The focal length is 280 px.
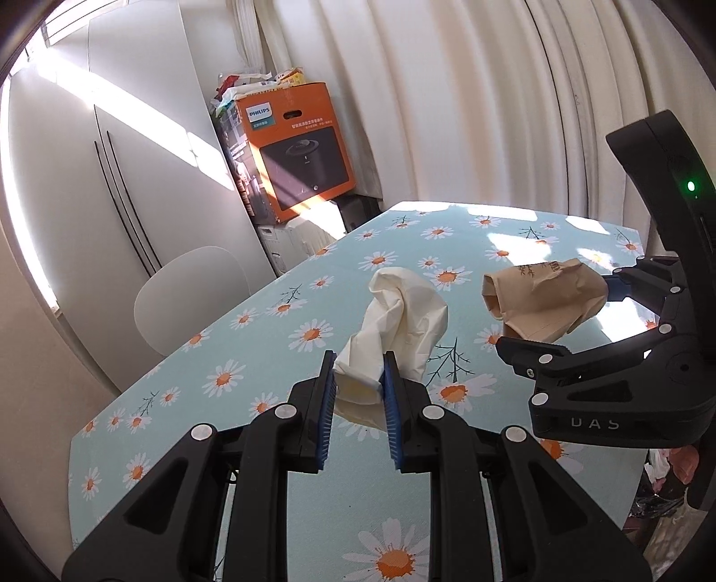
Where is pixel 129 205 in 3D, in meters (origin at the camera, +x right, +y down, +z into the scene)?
(-0.903, -0.339, 0.772)

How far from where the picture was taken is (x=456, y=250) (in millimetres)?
422

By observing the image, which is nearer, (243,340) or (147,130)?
(243,340)

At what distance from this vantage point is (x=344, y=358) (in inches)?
4.31

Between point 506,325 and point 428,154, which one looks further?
point 428,154

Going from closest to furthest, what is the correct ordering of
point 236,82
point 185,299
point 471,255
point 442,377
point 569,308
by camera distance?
point 569,308
point 442,377
point 471,255
point 185,299
point 236,82

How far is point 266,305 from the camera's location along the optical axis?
17.62 inches

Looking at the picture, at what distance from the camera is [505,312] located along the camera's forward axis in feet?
0.487

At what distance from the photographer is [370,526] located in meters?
0.139

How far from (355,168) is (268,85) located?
581 millimetres

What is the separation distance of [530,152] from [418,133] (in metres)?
0.404

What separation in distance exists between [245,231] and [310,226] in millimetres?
343

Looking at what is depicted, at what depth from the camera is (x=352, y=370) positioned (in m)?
0.106

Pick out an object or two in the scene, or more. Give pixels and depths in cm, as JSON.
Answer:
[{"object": "daisy-print tablecloth", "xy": [251, 340], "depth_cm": 37.3}, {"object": "crumpled white paper tissue", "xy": [394, 323], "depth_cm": 12.9}]

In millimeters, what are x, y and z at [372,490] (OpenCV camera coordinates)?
(12, 146, 164)

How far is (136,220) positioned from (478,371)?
47.30 inches

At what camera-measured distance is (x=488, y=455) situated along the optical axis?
6.1 cm

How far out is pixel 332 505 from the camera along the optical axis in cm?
15.9
